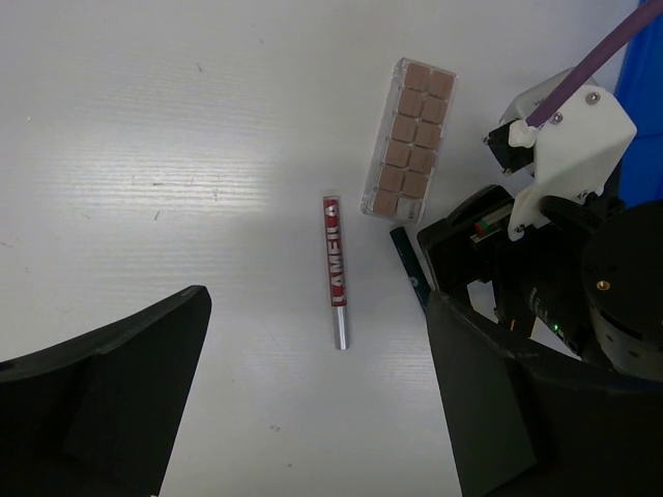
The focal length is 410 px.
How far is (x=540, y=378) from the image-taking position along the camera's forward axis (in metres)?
0.072

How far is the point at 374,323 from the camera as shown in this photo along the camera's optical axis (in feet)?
1.188

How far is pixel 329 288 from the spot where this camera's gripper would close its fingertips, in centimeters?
20.3

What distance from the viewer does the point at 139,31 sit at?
0.999 ft

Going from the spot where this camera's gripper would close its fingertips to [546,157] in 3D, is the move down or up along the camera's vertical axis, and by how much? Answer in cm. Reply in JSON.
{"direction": "up", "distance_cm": 6.4}

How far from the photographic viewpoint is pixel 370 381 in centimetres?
37.0

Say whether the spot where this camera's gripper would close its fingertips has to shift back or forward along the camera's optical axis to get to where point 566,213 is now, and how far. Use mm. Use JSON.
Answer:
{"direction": "forward", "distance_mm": 59}

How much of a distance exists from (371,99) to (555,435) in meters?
0.309

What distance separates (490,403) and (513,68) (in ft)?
1.108

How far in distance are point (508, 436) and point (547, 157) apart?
0.543 ft

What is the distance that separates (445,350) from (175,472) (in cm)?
33.7

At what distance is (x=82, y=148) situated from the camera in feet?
1.022

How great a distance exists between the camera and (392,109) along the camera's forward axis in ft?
1.091

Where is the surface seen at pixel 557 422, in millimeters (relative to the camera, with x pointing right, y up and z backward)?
(37, -28, -65)

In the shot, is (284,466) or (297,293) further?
(284,466)

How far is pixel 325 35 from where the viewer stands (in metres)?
0.321

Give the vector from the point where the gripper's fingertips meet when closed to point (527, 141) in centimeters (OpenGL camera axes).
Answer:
(10.1, 7.0, -4.6)

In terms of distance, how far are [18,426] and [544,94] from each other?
228 millimetres

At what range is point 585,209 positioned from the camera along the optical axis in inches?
8.02

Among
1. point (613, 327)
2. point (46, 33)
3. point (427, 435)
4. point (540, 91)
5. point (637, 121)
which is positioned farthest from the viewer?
point (427, 435)

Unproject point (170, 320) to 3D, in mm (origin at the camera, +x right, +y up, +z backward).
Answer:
(-46, -19, -116)

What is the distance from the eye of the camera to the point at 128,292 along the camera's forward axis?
0.332 m

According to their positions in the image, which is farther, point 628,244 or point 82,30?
point 82,30

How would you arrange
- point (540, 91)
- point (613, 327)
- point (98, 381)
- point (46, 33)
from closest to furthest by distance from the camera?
point (98, 381)
point (613, 327)
point (540, 91)
point (46, 33)

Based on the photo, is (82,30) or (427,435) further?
(427,435)

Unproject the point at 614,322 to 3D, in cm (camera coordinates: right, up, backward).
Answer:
(9.9, -2.5, -14.1)

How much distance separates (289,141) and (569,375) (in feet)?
0.953
